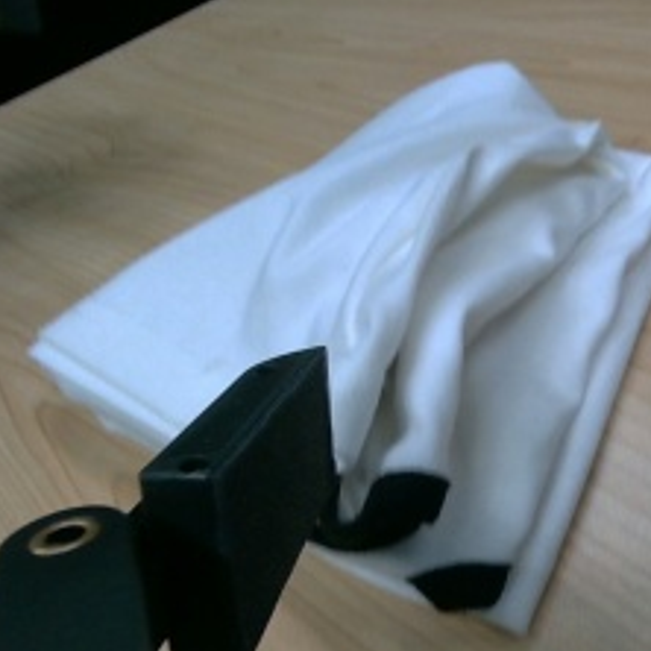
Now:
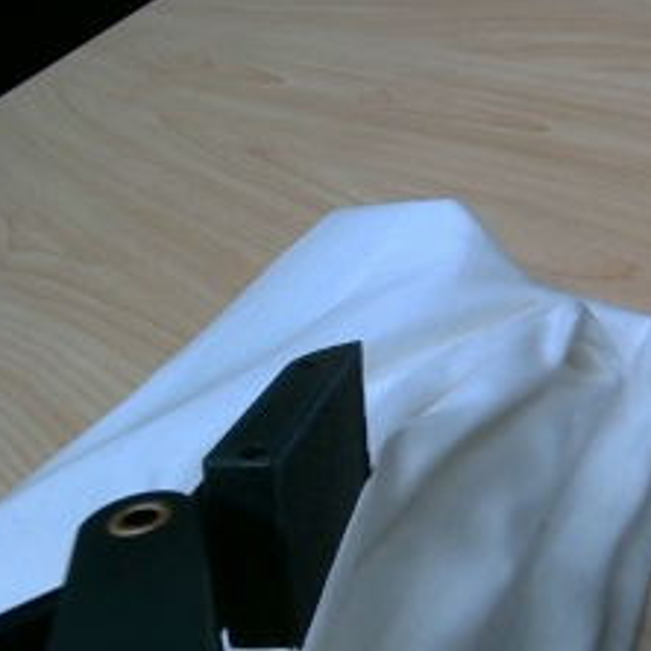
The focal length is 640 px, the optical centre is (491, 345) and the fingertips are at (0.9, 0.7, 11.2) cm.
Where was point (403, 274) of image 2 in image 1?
[465, 108]
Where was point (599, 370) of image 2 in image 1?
[613, 175]
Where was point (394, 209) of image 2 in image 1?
[459, 74]
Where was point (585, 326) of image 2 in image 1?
[603, 144]
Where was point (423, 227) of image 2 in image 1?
[481, 80]
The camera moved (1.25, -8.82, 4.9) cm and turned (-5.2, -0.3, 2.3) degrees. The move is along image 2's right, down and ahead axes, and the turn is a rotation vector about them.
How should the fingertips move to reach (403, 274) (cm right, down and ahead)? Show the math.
Same point in image 1: (465, 108)
Lens distortion: small
Corrected for the turn = (465, 108) rotated by (5.2, 0.3, -2.3) degrees = (456, 41)
Disparity in y = 41 - 274 = -233 px
Pixels from centre = 41 - 345 = -304 px
Depth = (focal length * move down - pixels from centre * move ahead) / disparity = (640 * (-8.82) - (-304) * 4.9) / (-233) = (-5644.8 - (-1489.6)) / (-233) = -4155.2 / (-233) = 17.8 cm
Right of the camera = (x - centre x) * depth / focal length = (403 - 491) * 17.8 / 640 = -2.4 cm
Down from the camera = (y - centre y) * depth / focal length = (274 - 345) * 17.8 / 640 = -2.0 cm
Offset = (right, down, depth) - fingertips = (-2.4, -2.0, 17.8) - (0.9, 0.7, 11.2) = (-3.3, -2.7, 6.6) cm
Between the fingers? no
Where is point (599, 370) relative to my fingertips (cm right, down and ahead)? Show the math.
Same point in image 1: (613, 175)
Lens distortion: small
Corrected for the turn = (613, 175) rotated by (5.2, 0.3, -2.3) degrees = (612, 106)
Disparity in y = 106 - 370 = -264 px
Pixels from centre = 106 - 345 = -239 px
Depth = (focal length * move down - pixels from centre * move ahead) / disparity = (640 * (-8.82) - (-239) * 4.9) / (-264) = (-5644.8 - (-1171.1)) / (-264) = -4473.7 / (-264) = 16.9 cm
Right of the camera = (x - centre x) * depth / focal length = (599 - 491) * 16.9 / 640 = 2.9 cm
Down from the camera = (y - centre y) * depth / focal length = (370 - 345) * 16.9 / 640 = 0.7 cm
Offset = (right, down, depth) - fingertips = (2.9, 0.7, 16.9) - (0.9, 0.7, 11.2) = (2.0, 0.0, 5.7) cm
Between the fingers? no
